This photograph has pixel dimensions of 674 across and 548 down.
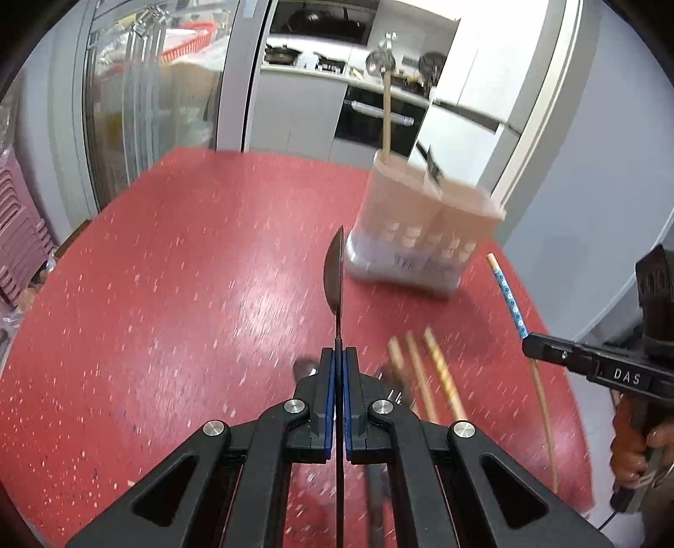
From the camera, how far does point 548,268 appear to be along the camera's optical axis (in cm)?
58.3

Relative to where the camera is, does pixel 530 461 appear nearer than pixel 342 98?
Yes

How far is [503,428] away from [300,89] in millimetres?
2029

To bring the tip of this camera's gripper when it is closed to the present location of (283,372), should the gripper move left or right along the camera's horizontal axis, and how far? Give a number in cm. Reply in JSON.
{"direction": "left", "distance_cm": 4.7}

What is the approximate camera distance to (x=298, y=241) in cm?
33.2

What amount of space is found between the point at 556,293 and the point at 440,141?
0.741 metres

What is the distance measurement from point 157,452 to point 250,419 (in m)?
0.085

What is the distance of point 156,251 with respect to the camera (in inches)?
10.23

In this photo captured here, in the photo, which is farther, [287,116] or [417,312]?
[287,116]

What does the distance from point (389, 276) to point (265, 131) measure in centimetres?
192.2

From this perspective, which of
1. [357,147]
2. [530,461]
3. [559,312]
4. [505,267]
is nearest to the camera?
[530,461]

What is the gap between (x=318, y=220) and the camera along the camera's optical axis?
0.377m

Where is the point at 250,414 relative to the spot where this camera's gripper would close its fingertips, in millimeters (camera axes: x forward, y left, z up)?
(46, 70, -63)

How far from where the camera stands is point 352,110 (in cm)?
152.8

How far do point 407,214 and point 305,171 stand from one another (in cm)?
34.5

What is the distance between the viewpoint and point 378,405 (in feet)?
0.251

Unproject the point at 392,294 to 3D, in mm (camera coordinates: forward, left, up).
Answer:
(307, -63, -7)

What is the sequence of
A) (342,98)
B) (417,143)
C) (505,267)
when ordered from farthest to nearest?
(342,98) → (417,143) → (505,267)

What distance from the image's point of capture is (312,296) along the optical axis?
10.83 inches

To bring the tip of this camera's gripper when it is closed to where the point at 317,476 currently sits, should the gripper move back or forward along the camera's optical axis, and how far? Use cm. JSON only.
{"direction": "forward", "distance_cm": 2.5}

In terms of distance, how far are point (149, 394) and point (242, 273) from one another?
16.1cm

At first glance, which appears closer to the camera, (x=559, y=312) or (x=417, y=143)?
(x=559, y=312)

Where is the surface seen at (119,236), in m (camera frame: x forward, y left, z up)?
(0.259, 0.307, 0.072)

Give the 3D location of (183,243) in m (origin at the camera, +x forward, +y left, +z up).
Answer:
(0.281, 0.196, 0.056)

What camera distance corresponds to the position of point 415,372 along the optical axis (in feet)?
0.785

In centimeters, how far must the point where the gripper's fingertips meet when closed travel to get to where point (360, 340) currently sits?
12.3

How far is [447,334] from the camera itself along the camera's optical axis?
28.5 centimetres
